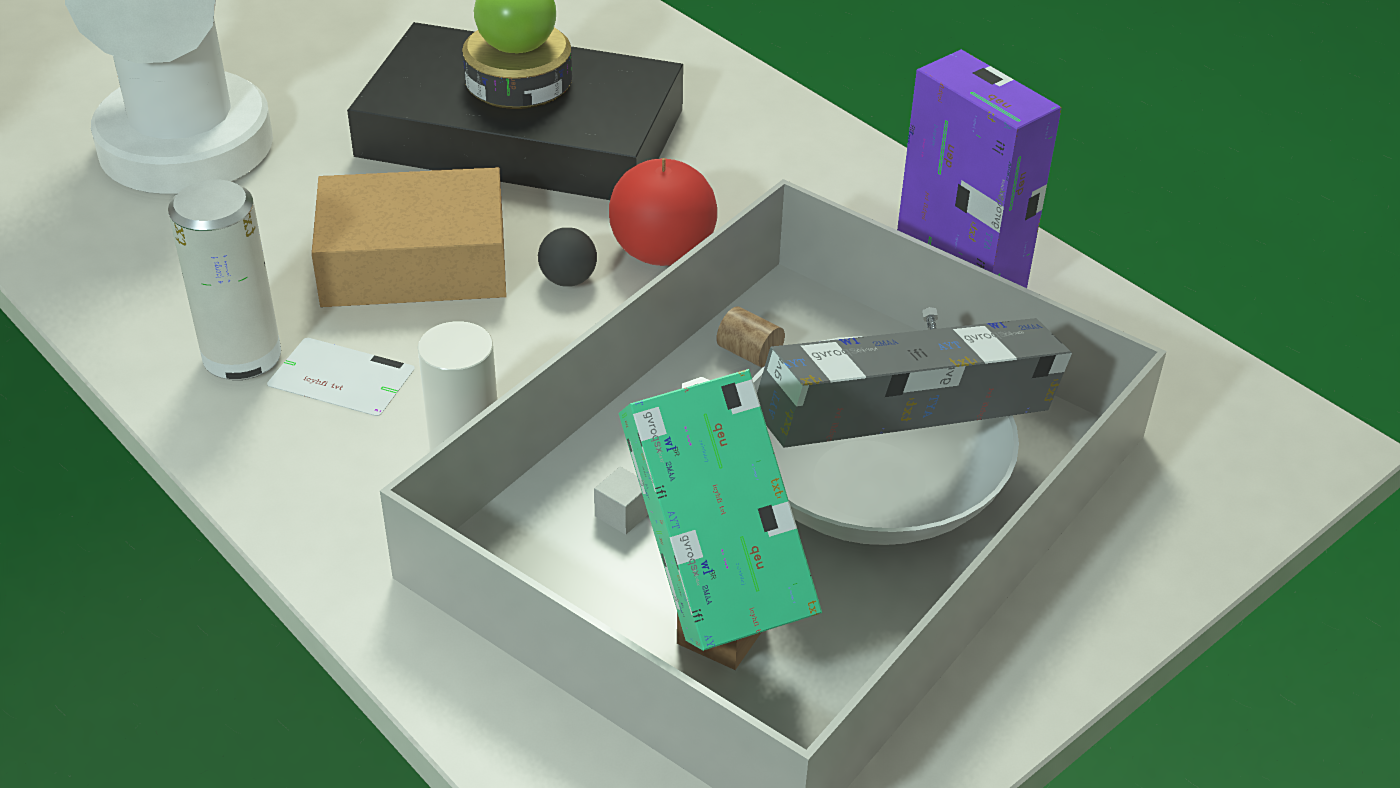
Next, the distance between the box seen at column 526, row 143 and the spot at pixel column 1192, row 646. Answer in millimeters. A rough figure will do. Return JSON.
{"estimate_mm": 619}
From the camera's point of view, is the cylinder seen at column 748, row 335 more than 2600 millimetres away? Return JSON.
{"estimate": false}
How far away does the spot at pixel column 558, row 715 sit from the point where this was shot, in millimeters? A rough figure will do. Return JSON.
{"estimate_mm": 961}
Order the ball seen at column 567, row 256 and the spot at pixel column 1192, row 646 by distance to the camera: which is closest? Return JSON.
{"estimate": "spot at pixel column 1192, row 646"}
